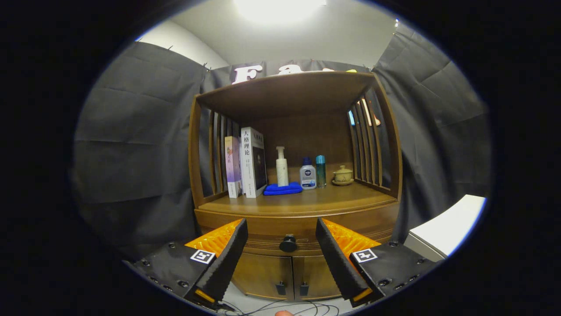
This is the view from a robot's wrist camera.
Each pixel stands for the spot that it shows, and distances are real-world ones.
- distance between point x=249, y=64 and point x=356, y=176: 146 cm
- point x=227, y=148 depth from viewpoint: 47 cm
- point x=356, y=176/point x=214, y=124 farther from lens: point x=356, y=176
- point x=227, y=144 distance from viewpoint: 47 cm
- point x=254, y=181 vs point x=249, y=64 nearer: point x=254, y=181
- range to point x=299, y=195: 45 cm
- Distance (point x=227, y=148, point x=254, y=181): 16 cm
